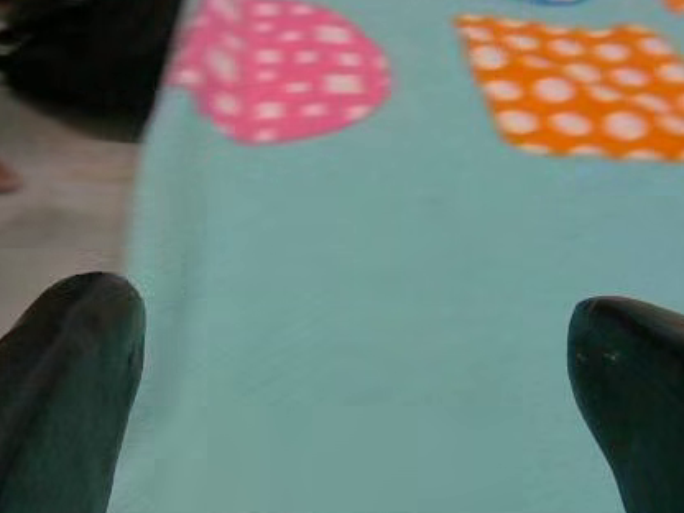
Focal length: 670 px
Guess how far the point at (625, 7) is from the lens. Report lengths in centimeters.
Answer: 44.7 cm or so.
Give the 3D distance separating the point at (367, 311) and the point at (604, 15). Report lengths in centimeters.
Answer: That's roughly 30.9 cm.
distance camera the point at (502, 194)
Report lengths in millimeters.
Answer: I'd estimate 289 mm.
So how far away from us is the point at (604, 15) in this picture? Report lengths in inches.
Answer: 17.1 in from the camera.
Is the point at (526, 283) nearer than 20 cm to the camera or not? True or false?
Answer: false
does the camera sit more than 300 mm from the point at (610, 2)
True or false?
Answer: true
